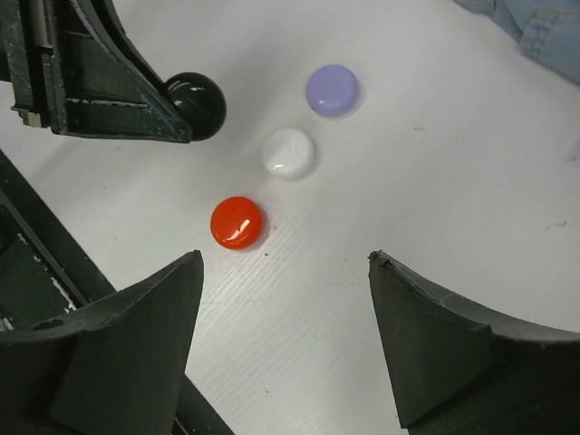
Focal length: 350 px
Point (x=233, y=352) has a depth from the camera of 12 inches.
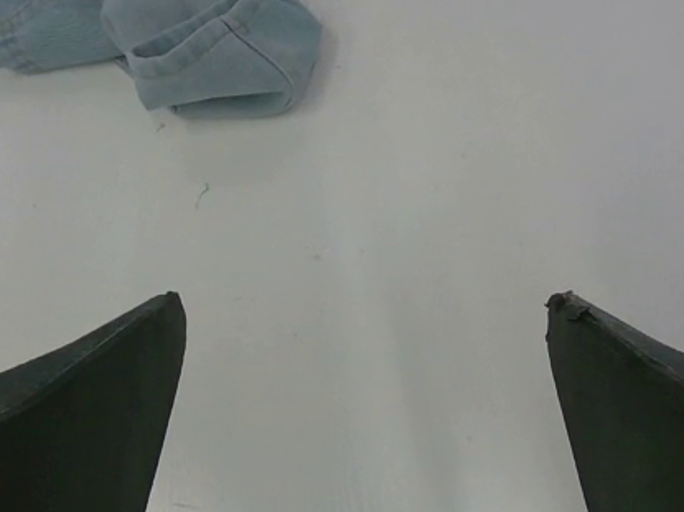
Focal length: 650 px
Point (x=332, y=4) has a depth from the camera of 18 inches.
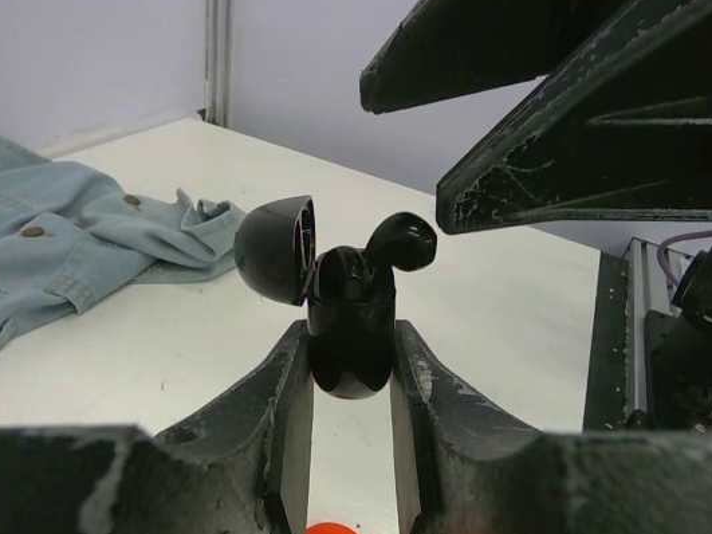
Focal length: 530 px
Point (x=91, y=365) has a depth from the camera of 16 inches.
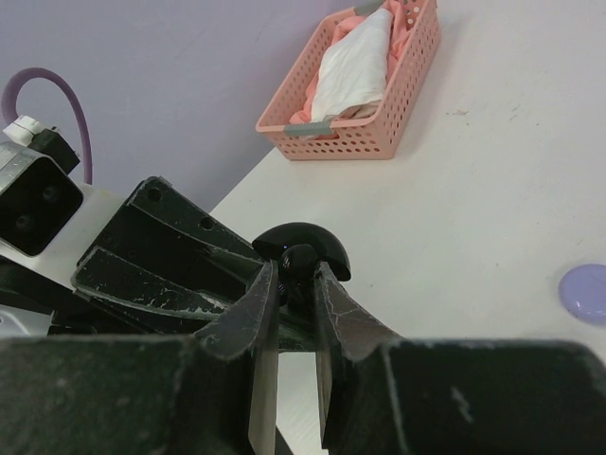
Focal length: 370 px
Point (x=6, y=278) has a depth from the camera of 9 inches.
